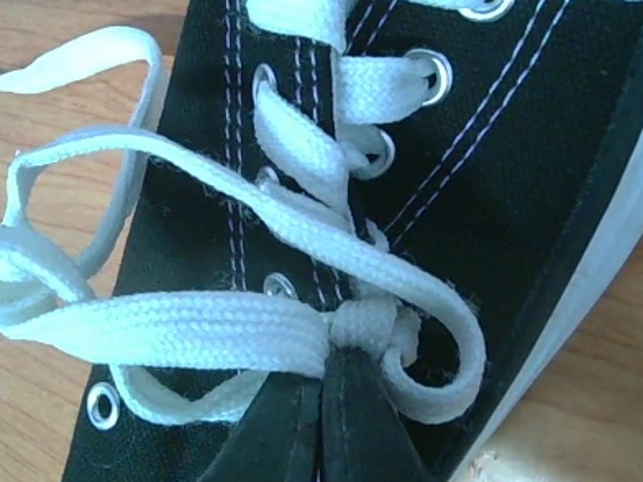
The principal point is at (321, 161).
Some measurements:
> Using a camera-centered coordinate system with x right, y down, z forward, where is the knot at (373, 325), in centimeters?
0.7, 2.3, 8.9
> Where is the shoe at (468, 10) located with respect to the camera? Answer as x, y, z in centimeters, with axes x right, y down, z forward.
2.2, -2.2, 9.4
